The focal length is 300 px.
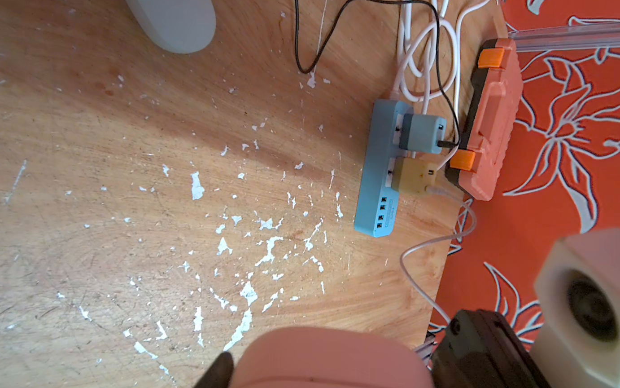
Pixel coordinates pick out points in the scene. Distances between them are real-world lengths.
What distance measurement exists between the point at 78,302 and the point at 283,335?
0.18 metres

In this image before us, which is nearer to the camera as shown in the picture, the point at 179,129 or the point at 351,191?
the point at 179,129

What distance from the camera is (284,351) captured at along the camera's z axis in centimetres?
7.2

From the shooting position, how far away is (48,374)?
193mm

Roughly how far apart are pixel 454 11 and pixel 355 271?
40.8 cm

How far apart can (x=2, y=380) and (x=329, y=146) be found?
280mm

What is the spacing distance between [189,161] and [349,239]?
8.97 inches

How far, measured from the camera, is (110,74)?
0.602 ft

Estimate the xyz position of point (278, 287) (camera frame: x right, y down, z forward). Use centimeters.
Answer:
(-3.1, 9.0, 31.5)

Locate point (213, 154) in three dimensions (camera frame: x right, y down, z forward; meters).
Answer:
(-0.072, -0.028, 0.237)

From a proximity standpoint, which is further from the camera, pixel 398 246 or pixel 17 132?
pixel 398 246

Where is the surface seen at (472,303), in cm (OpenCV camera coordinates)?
(39.9, 25.0, 70.7)

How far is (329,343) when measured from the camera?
7.3 cm

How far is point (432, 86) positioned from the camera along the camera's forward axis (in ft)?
1.52

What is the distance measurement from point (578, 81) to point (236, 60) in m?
0.80

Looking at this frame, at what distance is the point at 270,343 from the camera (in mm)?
75

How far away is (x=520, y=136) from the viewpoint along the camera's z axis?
702 mm

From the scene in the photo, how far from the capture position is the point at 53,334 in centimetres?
19.0

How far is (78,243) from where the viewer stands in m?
0.19

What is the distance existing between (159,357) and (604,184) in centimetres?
81.7

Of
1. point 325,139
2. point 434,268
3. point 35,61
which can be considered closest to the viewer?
point 35,61

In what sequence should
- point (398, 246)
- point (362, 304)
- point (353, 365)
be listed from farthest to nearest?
point (398, 246), point (362, 304), point (353, 365)

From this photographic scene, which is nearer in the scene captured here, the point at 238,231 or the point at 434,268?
the point at 238,231
